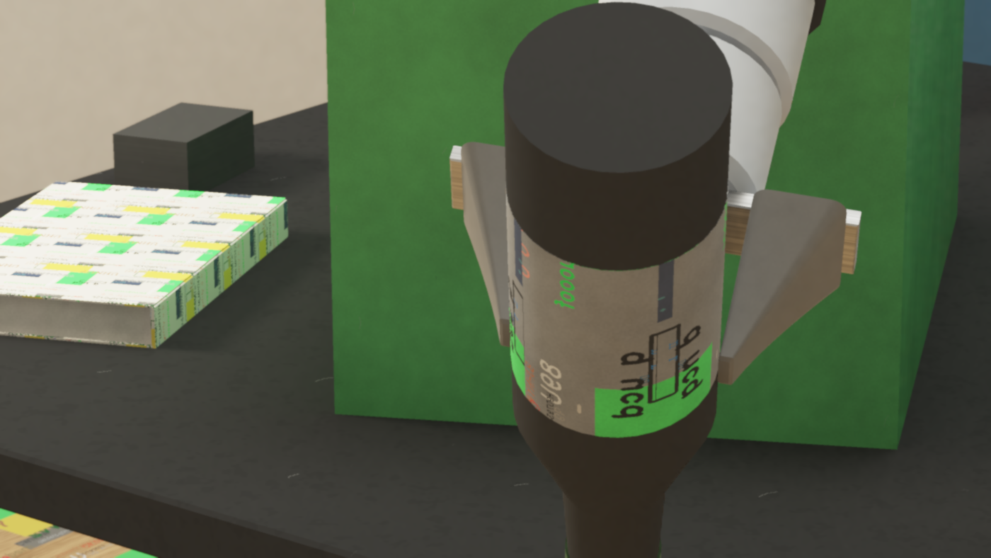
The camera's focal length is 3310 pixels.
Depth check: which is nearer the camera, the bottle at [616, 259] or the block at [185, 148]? The bottle.
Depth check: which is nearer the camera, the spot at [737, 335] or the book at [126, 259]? The spot at [737, 335].
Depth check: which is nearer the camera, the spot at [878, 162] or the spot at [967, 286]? The spot at [878, 162].
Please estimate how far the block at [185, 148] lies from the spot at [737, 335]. 3.1ft.
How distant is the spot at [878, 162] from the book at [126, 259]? 1.4ft.
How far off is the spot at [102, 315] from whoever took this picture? 5.4ft.
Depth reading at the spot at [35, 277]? 5.5ft.
